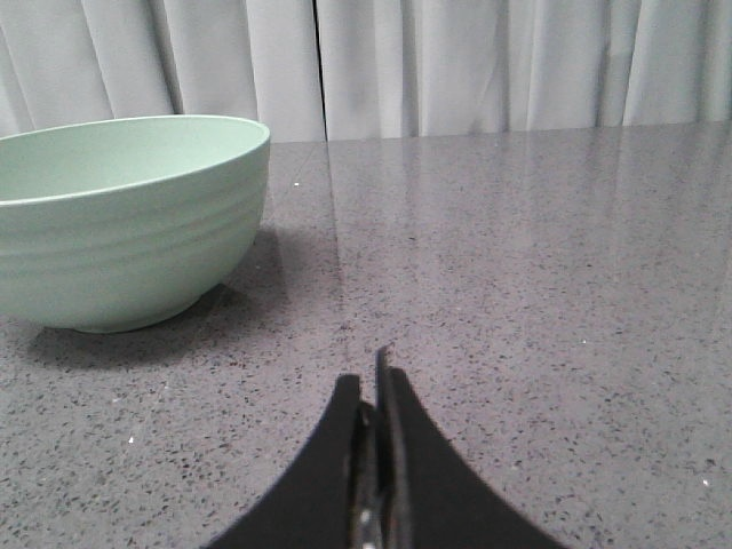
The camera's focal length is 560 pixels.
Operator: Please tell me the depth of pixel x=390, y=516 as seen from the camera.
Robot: 3.3 inches
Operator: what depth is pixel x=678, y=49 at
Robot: 26.7 inches
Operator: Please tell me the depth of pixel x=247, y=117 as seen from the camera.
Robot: 30.0 inches
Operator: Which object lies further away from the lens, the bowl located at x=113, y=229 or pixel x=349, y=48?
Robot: Pixel x=349, y=48
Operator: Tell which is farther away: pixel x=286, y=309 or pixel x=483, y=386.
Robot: Pixel x=286, y=309
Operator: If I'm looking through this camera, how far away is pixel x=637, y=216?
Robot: 17.2 inches
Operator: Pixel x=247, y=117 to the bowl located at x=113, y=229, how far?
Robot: 21.5 inches
